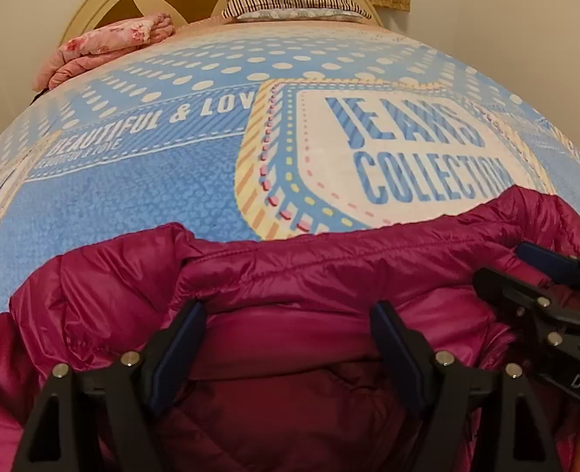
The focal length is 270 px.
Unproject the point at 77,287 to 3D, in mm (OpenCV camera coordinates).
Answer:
(-92, 23, 86)

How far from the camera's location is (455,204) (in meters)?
0.159

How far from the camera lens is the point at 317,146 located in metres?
0.189

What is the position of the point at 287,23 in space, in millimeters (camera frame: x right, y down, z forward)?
(-4, -744, 712)

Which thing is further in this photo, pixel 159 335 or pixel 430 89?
pixel 430 89

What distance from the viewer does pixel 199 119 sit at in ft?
0.731

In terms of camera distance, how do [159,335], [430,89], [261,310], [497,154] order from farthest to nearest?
[430,89] > [497,154] > [261,310] > [159,335]

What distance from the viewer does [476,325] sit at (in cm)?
9.5

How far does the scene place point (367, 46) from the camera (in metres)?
0.463

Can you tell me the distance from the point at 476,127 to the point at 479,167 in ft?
0.292

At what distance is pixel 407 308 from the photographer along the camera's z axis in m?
0.106

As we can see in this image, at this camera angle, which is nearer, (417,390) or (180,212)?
(417,390)

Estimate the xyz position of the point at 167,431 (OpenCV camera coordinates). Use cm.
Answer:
(-4.7, 7.6, 7.4)

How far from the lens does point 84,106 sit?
30.7cm

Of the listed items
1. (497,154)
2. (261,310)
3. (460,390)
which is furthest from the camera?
(497,154)

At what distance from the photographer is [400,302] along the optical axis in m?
0.107

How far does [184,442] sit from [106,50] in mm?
1041

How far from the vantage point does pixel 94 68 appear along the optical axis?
1.886 feet

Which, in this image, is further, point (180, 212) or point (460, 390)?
point (180, 212)

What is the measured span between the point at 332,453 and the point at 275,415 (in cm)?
2.7

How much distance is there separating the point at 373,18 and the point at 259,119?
149.5cm

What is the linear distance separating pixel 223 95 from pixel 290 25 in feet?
2.209
